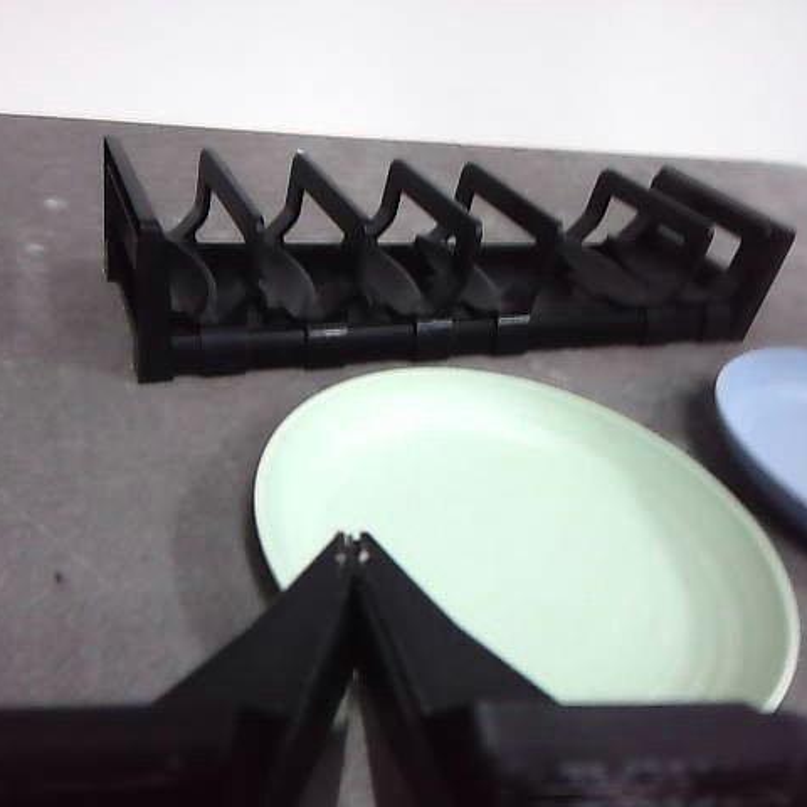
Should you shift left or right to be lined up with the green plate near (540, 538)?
Right.
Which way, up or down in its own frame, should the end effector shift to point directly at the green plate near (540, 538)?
Down.
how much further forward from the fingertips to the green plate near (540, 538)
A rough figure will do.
Approximately 16 cm.
